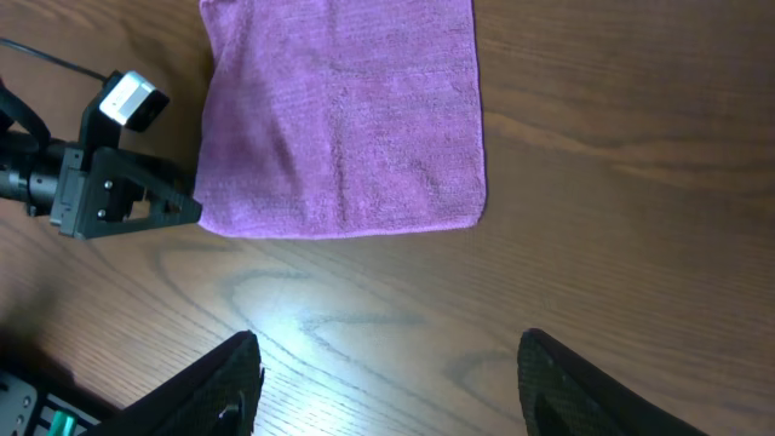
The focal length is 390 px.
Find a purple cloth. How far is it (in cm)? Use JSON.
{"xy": [343, 155], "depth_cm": 38.2}
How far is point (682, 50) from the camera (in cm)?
33.4
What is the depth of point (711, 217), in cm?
31.7
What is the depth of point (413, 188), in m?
0.367
